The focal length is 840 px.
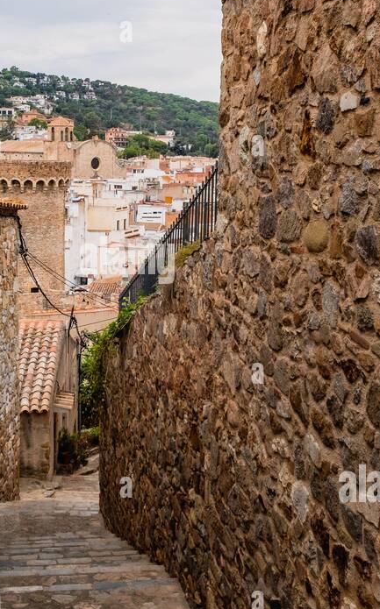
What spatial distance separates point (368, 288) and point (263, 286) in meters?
1.25

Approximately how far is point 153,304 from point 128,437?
7.11 feet

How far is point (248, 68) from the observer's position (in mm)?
4468

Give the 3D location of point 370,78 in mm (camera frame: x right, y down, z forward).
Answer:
(636, -801, 3034)

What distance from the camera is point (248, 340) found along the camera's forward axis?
180 inches

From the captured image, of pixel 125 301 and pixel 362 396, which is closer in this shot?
pixel 362 396

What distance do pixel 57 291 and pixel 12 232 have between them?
2256 centimetres

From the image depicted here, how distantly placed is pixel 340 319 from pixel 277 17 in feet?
5.10

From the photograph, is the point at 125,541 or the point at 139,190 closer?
the point at 125,541

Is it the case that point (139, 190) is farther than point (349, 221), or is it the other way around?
point (139, 190)

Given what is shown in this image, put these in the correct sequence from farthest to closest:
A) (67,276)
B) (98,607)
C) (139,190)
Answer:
(139,190) → (67,276) → (98,607)

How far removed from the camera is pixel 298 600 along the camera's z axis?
384 centimetres

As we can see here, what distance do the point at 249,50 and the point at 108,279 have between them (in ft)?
108

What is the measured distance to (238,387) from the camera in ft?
15.7

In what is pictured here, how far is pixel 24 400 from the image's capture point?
53.9 ft

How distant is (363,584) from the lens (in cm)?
318

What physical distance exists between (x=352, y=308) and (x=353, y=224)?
31 cm

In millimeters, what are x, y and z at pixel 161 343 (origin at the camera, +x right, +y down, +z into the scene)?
(-241, 334, 7140)

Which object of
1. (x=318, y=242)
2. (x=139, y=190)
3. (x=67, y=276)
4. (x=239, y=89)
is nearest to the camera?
(x=318, y=242)

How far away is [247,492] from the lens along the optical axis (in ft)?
15.0

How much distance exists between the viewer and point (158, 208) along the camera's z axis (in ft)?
193

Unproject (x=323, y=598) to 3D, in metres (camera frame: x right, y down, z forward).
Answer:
(0.55, 1.23, 3.56)

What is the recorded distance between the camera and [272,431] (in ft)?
13.7
